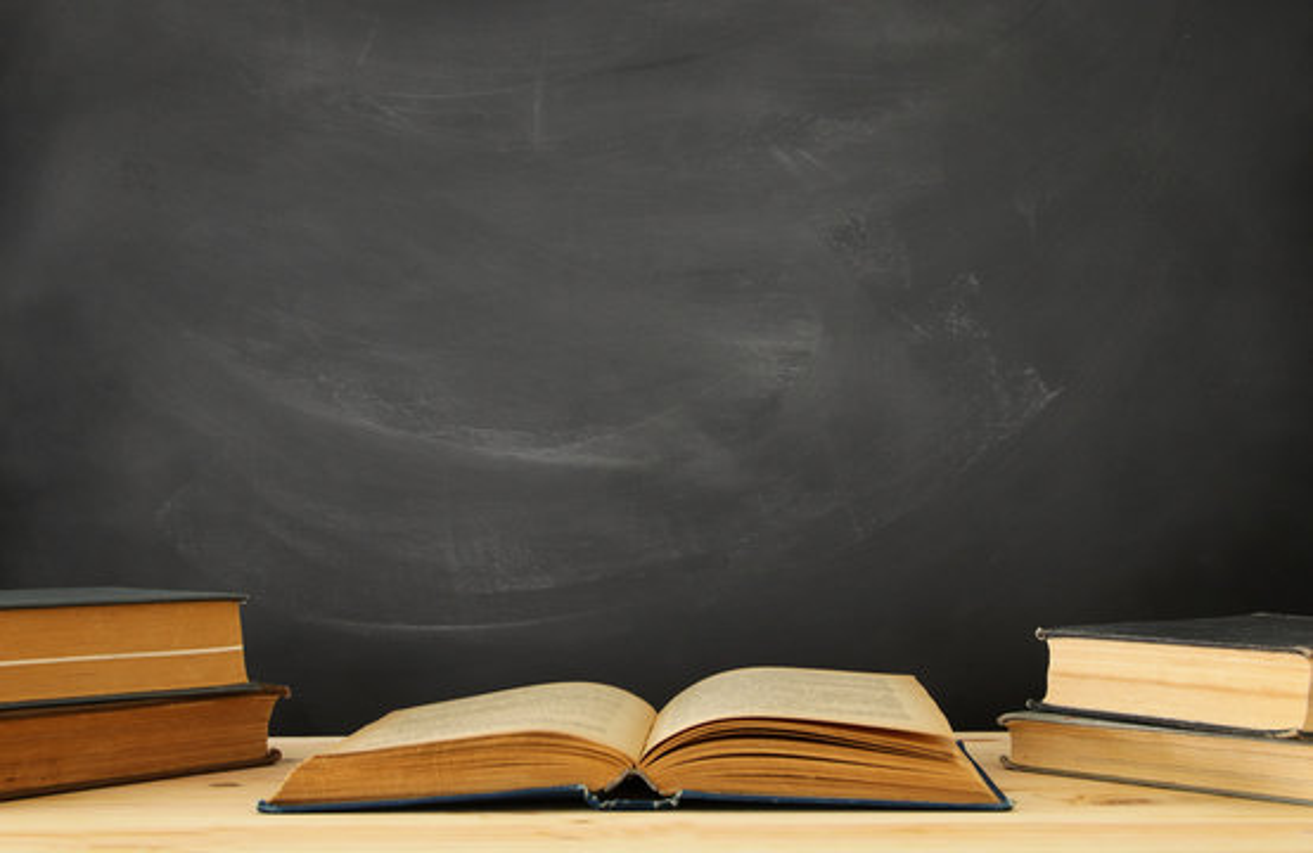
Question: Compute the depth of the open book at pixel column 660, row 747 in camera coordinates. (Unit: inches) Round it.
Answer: 33 inches

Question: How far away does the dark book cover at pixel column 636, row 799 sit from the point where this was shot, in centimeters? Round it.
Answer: 84 centimeters

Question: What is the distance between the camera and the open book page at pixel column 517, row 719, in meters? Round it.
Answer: 0.84 meters

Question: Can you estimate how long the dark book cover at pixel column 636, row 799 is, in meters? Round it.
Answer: 0.31 meters

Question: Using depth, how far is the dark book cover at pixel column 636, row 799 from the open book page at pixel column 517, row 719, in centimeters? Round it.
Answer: 6 centimeters

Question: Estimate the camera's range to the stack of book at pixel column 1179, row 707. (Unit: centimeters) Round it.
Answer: 87 centimeters

